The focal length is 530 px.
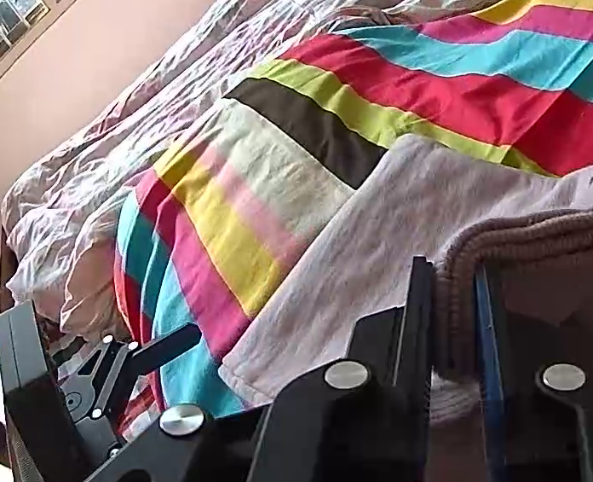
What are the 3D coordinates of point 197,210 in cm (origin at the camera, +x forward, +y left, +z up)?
(53.1, 10.2, 2.8)

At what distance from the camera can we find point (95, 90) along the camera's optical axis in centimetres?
204.5

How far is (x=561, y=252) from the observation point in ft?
0.352

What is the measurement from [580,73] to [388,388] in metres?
0.349

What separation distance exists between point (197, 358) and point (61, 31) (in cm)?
200.1

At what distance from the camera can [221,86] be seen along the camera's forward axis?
3.075 ft

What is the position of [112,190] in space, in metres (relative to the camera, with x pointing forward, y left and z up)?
(0.950, 0.350, 0.079)

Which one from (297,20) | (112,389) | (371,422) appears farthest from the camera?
(297,20)

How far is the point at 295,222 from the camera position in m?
0.424

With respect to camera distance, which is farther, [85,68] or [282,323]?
[85,68]

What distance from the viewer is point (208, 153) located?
0.579 meters

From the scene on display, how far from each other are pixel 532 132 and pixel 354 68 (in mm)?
268

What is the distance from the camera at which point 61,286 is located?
0.922 m

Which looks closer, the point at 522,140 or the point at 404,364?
the point at 404,364

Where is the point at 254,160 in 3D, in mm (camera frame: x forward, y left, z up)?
(508, 42, 76)

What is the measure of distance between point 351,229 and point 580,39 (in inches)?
9.95

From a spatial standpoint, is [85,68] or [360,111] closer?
[360,111]

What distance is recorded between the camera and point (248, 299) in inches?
16.19

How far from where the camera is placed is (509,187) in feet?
0.859

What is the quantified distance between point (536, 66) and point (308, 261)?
24.1cm

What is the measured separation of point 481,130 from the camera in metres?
0.364

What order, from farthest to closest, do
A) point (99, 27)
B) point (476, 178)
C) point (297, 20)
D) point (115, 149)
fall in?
point (99, 27), point (115, 149), point (297, 20), point (476, 178)

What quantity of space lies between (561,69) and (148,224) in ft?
1.473
